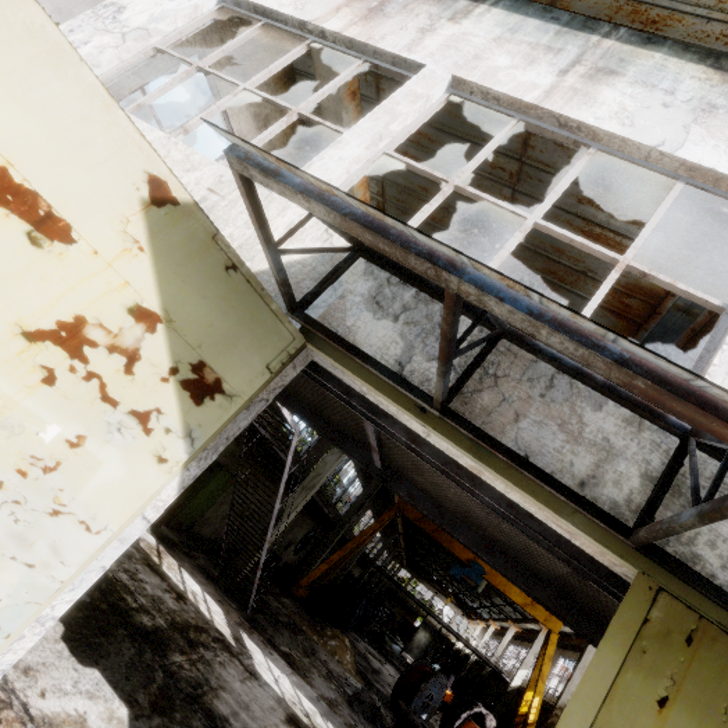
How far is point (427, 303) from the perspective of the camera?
3745mm

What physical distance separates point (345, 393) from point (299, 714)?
27.3 ft

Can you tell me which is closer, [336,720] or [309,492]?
[336,720]

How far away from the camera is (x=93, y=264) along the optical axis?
2.75 meters

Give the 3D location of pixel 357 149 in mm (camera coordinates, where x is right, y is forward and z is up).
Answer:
(-55, 4847, 2229)

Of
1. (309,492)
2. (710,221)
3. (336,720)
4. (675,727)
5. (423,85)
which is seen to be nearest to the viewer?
(675,727)

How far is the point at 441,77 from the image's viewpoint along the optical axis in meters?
5.38

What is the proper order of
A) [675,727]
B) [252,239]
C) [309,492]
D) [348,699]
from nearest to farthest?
[675,727], [252,239], [348,699], [309,492]

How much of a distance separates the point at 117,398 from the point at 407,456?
9.07 feet

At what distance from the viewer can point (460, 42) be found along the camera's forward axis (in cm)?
571

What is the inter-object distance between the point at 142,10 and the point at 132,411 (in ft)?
22.4

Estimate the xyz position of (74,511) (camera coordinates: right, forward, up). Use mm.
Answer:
(-1833, 2820, -950)

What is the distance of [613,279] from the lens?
12.7ft

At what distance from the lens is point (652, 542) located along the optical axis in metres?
2.57

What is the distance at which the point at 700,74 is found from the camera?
4974 millimetres

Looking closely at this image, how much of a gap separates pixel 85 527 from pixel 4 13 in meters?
2.85

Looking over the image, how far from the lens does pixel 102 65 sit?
6.33 m

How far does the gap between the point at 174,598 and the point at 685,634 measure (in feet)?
31.2

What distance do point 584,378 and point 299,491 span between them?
13596mm

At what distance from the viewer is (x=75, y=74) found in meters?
2.61

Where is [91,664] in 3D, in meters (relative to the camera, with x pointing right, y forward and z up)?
(-3.27, 5.20, -3.63)

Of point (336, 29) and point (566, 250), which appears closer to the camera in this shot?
point (336, 29)
